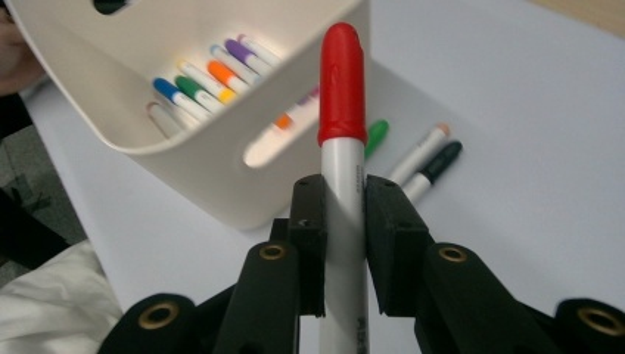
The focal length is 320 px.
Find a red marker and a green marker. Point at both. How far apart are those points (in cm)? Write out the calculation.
Red marker: at (341, 136), depth ≈ 9.7 cm
Green marker: at (378, 129), depth ≈ 29.0 cm
Gap in the image plane ≈ 5.9 cm
Depth gap = 29.0 - 9.7 = 19.3 cm
Total distance = sqrt(gap in the image plane^2 + depth gap^2) = sqrt(5.9^2 + 19.3^2) = 20.2 cm
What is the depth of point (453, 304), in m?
0.055
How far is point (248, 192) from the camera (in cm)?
22.0
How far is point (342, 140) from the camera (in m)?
0.097
